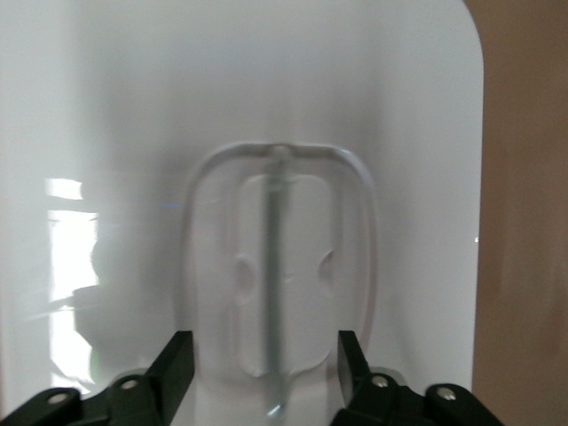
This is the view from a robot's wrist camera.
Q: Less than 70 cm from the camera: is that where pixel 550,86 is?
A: yes
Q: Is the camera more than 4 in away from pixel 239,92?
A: yes
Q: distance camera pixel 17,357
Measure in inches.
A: 6.0 in
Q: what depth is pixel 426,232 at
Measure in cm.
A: 20.9 cm
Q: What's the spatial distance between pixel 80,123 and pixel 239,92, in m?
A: 0.076 m
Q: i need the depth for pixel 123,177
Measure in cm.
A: 16.2 cm
